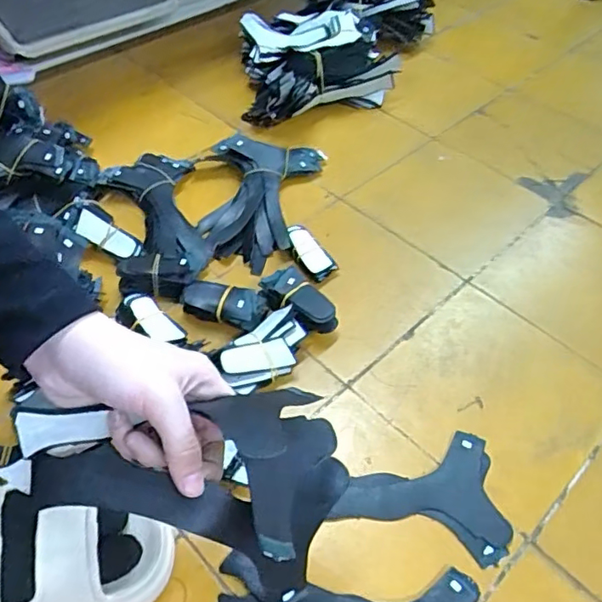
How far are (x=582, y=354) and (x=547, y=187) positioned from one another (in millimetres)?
251

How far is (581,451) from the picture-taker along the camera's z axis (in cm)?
50.0

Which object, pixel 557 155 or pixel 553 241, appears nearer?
pixel 553 241

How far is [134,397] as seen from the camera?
0.303 m

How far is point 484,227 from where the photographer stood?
67.3 centimetres

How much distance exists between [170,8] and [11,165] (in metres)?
0.348

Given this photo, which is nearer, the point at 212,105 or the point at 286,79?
the point at 286,79

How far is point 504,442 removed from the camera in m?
0.505

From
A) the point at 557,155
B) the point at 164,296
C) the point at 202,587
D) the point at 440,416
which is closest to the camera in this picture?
the point at 202,587

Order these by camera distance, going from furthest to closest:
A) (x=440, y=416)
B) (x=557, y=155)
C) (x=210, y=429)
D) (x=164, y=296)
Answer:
1. (x=557, y=155)
2. (x=164, y=296)
3. (x=440, y=416)
4. (x=210, y=429)

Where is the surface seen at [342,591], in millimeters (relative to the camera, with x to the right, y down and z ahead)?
(32, 223, 429)

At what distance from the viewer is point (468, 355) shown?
0.566 m

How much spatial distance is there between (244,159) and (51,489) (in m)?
0.487

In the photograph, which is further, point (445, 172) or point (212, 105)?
point (212, 105)

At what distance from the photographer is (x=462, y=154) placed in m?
0.745

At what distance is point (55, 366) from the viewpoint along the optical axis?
1.003 feet

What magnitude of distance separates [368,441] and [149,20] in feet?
2.252

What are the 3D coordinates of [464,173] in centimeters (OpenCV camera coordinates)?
(21.4, -16.6, 72.9)

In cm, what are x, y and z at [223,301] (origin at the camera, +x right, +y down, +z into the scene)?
(-8.0, 0.0, 57.7)

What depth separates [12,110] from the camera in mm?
664

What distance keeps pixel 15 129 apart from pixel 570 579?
736mm

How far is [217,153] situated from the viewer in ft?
2.354

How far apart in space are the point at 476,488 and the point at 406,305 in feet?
0.658
